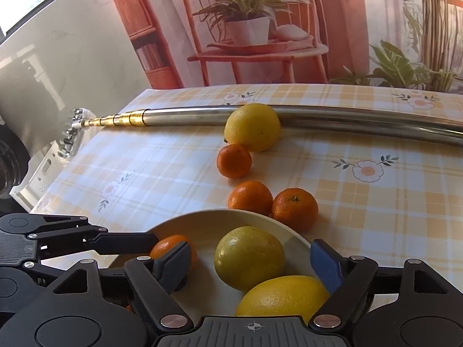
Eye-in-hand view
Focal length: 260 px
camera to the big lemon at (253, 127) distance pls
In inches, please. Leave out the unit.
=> 10.2
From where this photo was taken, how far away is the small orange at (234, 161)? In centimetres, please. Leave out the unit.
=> 25.7
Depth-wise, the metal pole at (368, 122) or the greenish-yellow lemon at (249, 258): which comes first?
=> greenish-yellow lemon
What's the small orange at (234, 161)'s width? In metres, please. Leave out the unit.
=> 0.036
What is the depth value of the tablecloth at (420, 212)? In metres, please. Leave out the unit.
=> 0.189
